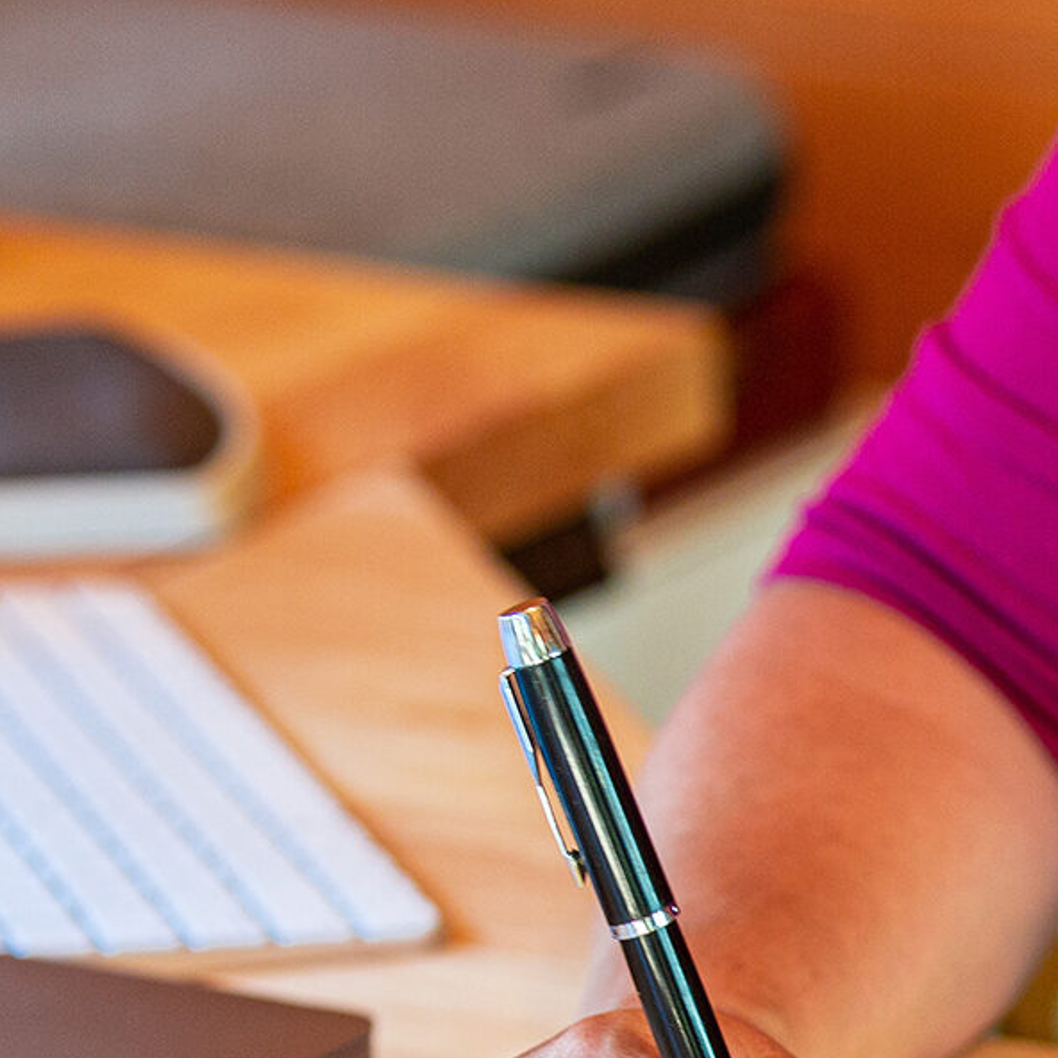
How long is the pen clip @ [540, 778]? -> Somewhere around 39 millimetres.
What's the camera depth reading for the ballpoint pen @ [640, 915]? -> The camera is 711 millimetres from the ballpoint pen @ [640, 915].
Calculate the distance from the pen clip @ [540, 778] to the ballpoint pen @ [640, 915]. -> 29 millimetres
